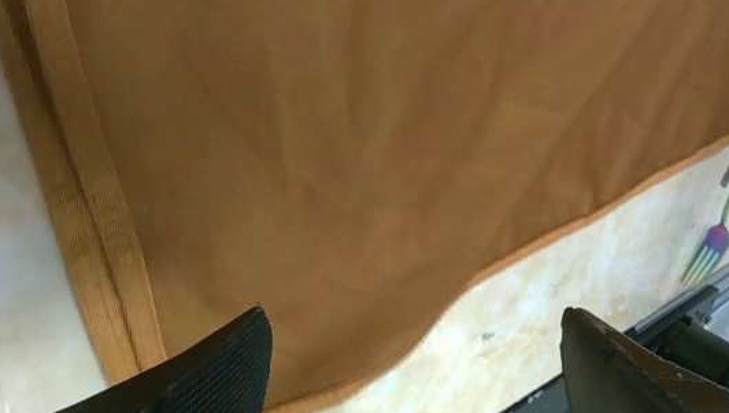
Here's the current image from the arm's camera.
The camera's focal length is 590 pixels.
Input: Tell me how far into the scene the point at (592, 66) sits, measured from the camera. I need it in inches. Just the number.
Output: 10.4
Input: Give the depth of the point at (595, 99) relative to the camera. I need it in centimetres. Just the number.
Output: 27.7
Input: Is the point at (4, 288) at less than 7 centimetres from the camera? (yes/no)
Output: No.
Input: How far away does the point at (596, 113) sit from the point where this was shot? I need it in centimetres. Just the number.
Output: 28.4
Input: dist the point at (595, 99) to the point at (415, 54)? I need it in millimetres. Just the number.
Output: 125
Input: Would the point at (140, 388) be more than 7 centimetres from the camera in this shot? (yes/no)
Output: Yes.
